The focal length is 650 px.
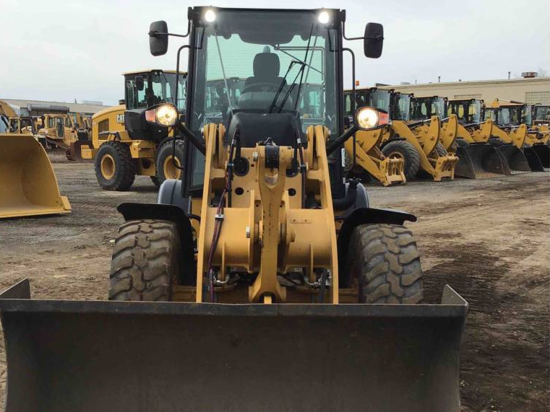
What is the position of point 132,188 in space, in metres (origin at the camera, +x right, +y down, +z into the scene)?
(-3.66, -0.44, 16.78)

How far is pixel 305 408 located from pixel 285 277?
43.9 inches

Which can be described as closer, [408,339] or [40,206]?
[408,339]

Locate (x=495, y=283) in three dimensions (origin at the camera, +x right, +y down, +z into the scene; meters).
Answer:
(2.39, 0.84, 7.11)

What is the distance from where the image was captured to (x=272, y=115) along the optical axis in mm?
4618

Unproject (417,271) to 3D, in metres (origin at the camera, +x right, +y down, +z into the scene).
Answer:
(0.77, 0.36, 3.56)

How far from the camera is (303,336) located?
2.85 meters

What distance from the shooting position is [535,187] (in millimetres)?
18651

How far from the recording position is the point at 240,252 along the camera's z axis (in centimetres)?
349

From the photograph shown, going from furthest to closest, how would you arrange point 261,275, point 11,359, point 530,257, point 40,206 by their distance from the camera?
1. point 40,206
2. point 530,257
3. point 261,275
4. point 11,359

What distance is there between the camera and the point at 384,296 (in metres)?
3.49

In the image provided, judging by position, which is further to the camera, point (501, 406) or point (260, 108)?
point (260, 108)

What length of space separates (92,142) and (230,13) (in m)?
15.1

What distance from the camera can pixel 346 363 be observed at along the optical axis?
113 inches

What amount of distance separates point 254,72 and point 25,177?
24.6 ft

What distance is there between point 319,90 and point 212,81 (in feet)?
2.59

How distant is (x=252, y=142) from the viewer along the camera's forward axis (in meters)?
4.46

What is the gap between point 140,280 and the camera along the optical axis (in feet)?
11.5

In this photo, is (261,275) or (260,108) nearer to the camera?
(261,275)

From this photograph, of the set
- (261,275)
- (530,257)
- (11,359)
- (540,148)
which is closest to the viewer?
(11,359)

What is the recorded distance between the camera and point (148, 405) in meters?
2.85

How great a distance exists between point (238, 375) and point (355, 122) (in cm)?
189

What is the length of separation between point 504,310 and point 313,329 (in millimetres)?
3686
